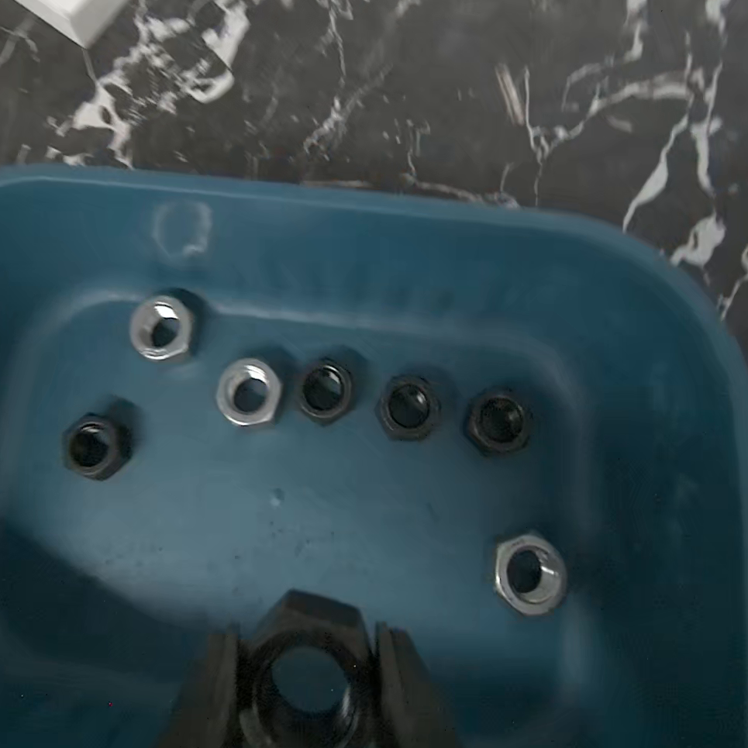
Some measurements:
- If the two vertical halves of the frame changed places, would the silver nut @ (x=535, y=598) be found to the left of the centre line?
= yes
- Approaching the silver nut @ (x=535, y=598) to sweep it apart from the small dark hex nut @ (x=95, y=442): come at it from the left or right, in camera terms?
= left
